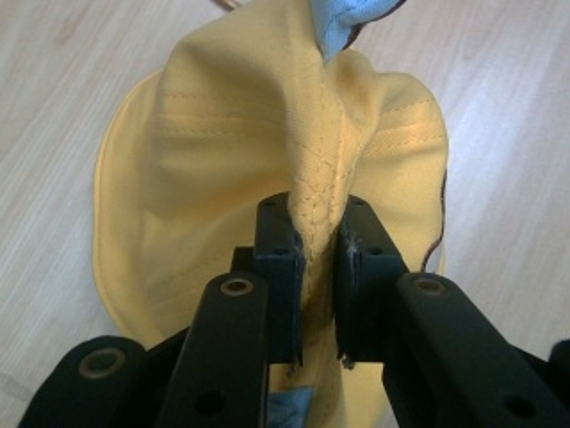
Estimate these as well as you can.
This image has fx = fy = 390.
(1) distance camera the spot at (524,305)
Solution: Approx. 228 mm
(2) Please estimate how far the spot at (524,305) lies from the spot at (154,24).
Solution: Approx. 277 mm
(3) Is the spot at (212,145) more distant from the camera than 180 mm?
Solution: No
